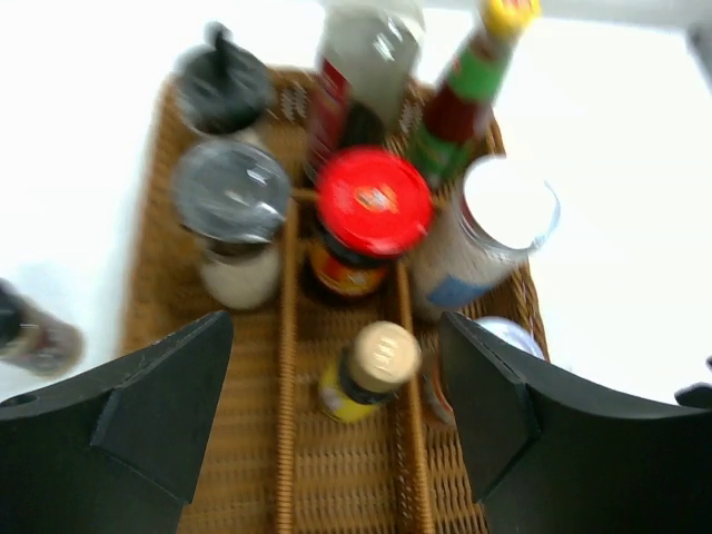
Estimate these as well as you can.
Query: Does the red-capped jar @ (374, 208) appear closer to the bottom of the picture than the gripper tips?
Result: no
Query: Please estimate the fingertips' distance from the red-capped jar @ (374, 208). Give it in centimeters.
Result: 11.3
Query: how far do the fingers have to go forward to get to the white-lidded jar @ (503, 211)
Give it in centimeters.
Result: 9.9
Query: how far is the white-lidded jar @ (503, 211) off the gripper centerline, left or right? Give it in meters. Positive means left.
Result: -0.092
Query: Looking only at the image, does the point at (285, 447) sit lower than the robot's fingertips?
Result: yes
